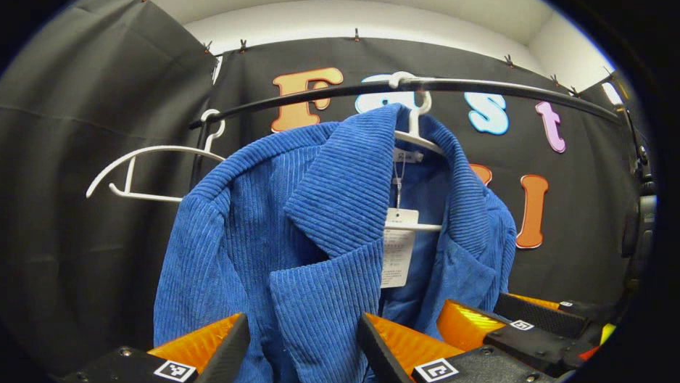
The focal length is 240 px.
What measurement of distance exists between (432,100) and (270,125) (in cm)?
58.4

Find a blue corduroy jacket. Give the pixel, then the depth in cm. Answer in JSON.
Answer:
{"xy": [309, 231], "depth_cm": 14.0}

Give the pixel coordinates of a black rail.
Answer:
(497, 88)

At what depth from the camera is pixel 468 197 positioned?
0.206 metres

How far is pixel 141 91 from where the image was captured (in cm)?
46.2

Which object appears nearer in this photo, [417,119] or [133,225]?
[417,119]

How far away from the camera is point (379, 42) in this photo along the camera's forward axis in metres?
0.789

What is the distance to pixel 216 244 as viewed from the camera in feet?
0.412

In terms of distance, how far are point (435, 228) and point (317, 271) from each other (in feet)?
0.496

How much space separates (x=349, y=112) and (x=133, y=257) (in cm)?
87.0

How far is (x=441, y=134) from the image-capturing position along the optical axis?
222mm

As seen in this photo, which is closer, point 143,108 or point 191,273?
point 191,273

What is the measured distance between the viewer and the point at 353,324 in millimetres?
130

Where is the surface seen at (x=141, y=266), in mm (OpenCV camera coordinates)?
(-594, 253, 474)

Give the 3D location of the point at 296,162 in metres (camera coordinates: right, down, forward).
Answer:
(-0.030, -0.024, 0.159)

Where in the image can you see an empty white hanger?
(149, 172)

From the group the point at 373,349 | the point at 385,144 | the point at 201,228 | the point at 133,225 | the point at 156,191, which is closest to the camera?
the point at 373,349

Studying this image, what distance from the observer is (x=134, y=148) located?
1.549 ft

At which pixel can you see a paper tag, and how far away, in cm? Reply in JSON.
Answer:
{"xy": [399, 249], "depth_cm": 23.3}

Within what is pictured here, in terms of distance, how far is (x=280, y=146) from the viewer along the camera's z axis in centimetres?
16.0

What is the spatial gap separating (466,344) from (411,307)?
17.4 centimetres
